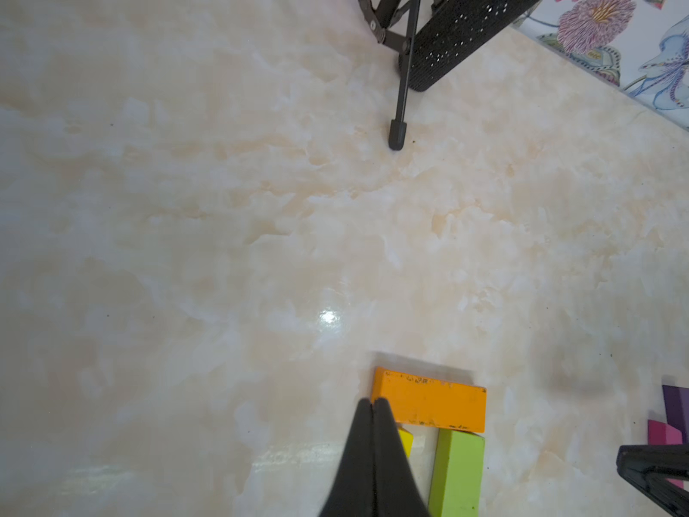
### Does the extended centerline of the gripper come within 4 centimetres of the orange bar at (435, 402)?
No

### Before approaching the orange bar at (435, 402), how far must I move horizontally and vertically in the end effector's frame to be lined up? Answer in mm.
41 millimetres right and 86 millimetres down

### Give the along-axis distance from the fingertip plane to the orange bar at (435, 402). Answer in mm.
70 millimetres

